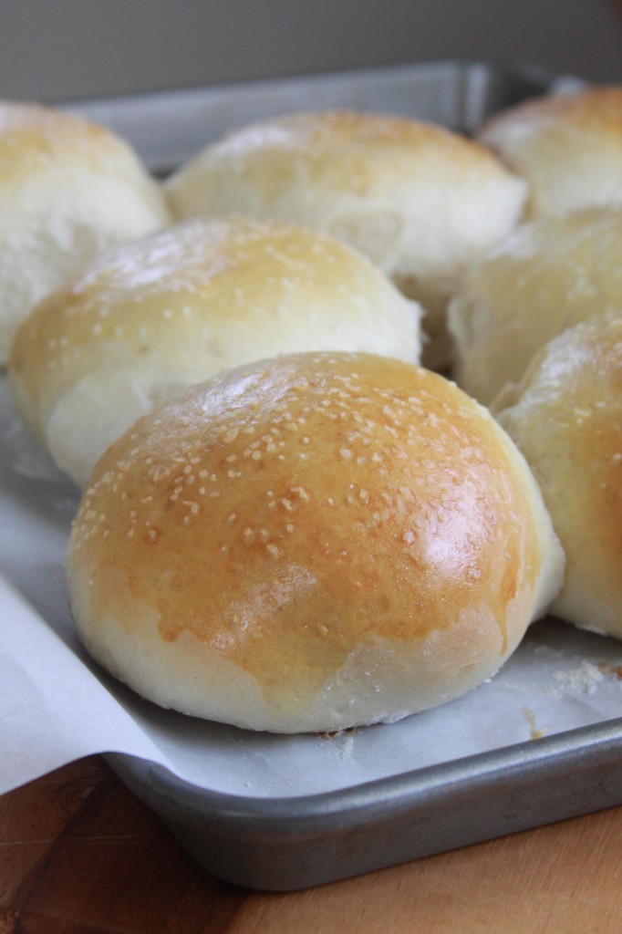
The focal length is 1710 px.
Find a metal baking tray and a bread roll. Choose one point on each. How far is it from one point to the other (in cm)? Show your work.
Metal baking tray: pixel (428, 790), depth ~ 36.5 cm
Bread roll: pixel (310, 547), depth ~ 40.0 cm
Difference in the image plane ~ 5.6 cm
Depth difference = 40.0 - 36.5 = 3.5 cm
Straight-line distance = sqrt(difference in the image plane**2 + depth difference**2) = sqrt(5.6**2 + 3.5**2) = 6.6 cm
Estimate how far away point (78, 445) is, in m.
0.511
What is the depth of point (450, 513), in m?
0.411
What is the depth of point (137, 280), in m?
0.521
